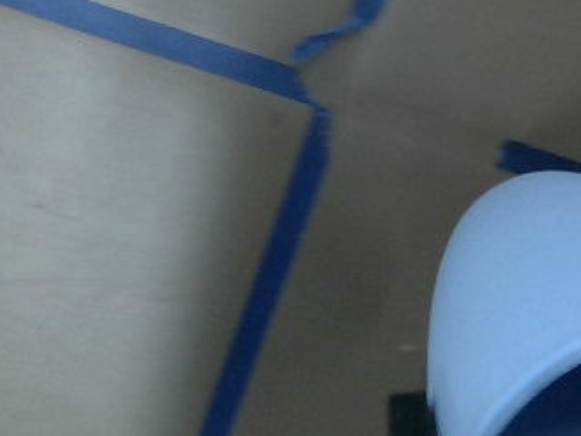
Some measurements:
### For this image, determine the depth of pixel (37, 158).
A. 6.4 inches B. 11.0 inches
B.

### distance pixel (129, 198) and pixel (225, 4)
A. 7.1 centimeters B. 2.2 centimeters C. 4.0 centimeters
A.

